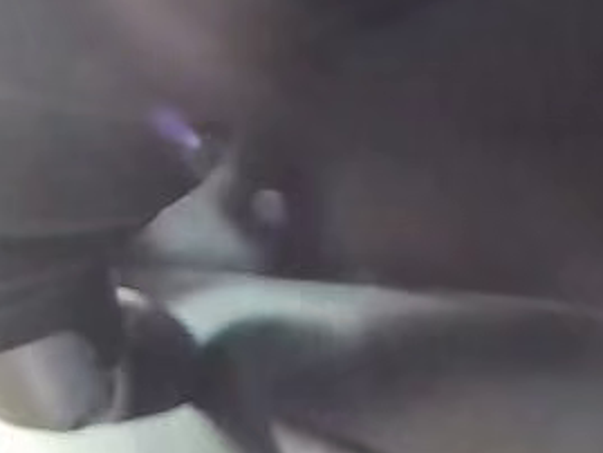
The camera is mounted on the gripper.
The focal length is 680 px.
1. Work out whether point [552, 333] or point [566, 142] is the more distant one.
point [552, 333]
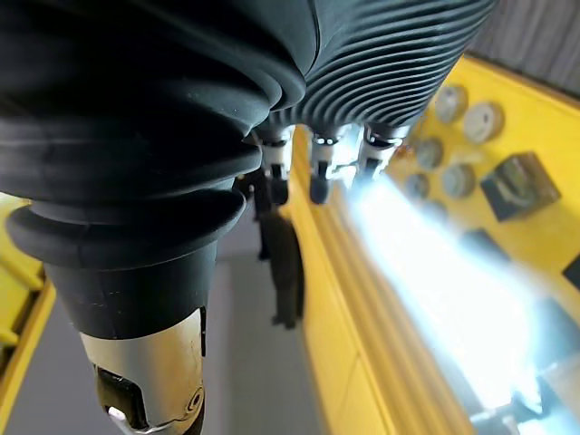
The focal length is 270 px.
2. Work out whether point [496, 104] or point [79, 309] is the more distant one.
point [496, 104]
